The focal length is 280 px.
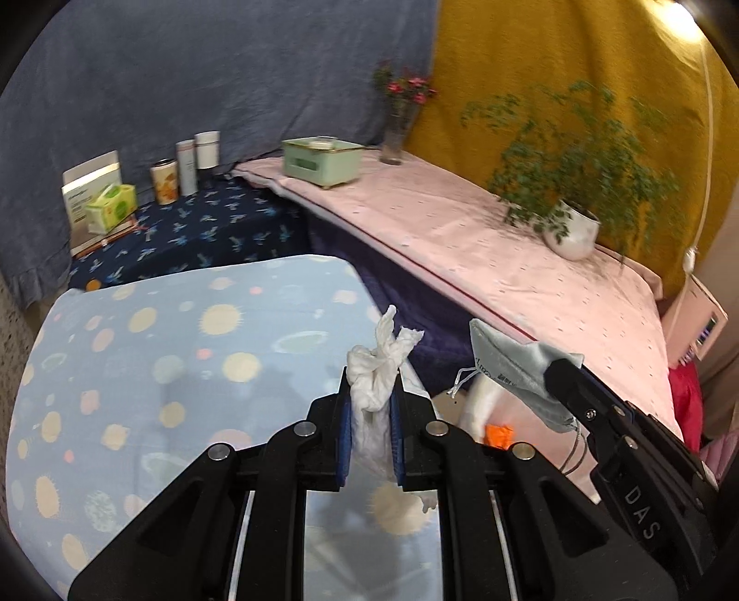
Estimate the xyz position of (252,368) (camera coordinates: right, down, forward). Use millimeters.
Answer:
(-143, 83, 319)

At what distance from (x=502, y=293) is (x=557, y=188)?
46.2 cm

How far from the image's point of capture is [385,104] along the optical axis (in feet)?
3.266

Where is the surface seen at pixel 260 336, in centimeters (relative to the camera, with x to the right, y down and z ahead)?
(-14.7, 4.9, 35.8)

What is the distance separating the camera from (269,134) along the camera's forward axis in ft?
2.870

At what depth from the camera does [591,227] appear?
55.6 centimetres

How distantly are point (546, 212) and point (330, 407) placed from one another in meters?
0.762

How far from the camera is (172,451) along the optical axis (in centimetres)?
21.3

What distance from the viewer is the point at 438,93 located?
0.886m

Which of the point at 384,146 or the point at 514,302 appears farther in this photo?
the point at 384,146

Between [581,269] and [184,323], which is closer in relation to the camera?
[184,323]

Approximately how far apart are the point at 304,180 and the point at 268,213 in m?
0.136

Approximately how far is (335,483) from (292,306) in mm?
363

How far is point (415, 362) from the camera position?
2.705 ft

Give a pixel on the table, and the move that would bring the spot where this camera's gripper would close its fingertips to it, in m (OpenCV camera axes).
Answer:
(138, 370), offset (-0.303, 0.056, 0.140)

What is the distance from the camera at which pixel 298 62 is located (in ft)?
2.371

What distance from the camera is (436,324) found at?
0.745 m
